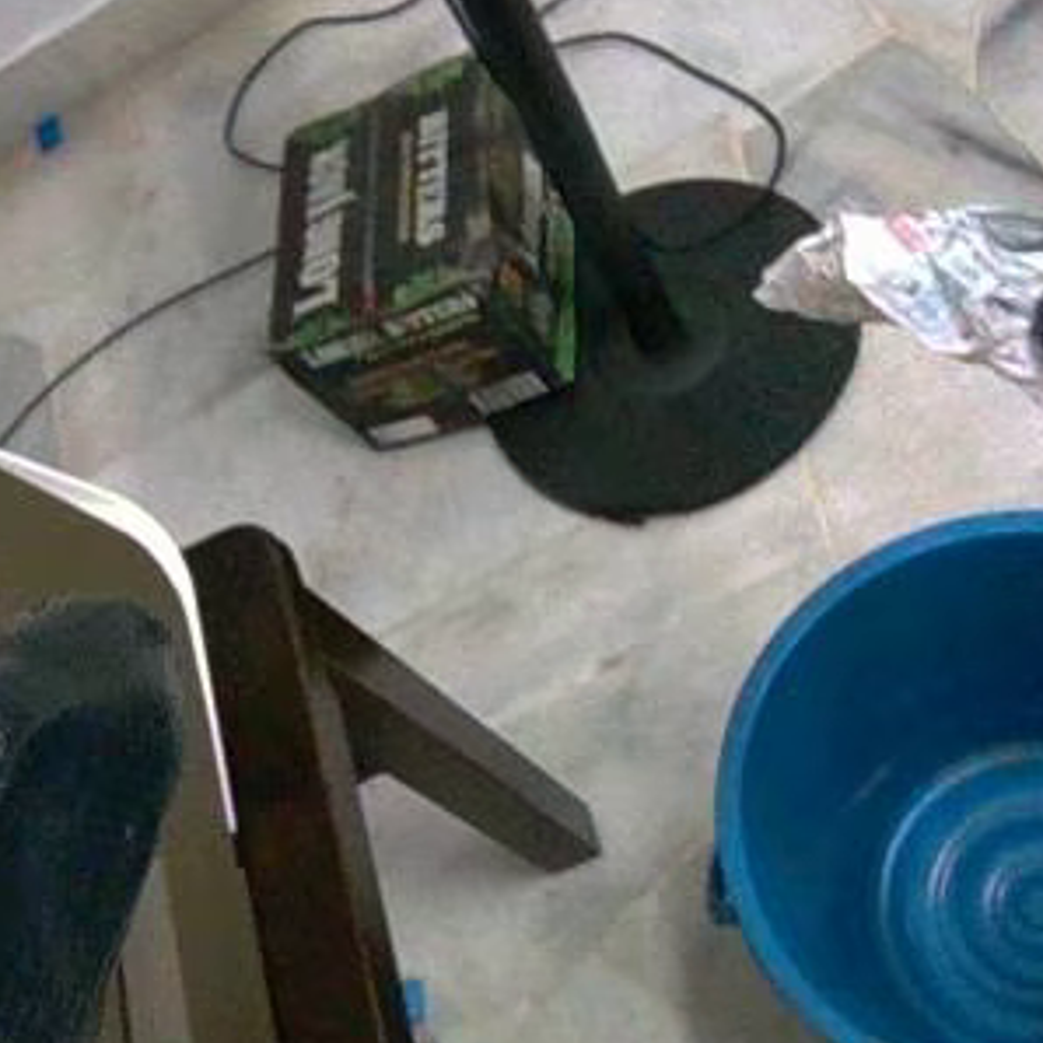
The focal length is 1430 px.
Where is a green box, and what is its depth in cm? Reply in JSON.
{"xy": [421, 309], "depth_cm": 95.1}
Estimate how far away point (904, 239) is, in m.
0.353
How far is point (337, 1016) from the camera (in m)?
0.482
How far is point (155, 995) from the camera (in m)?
0.361
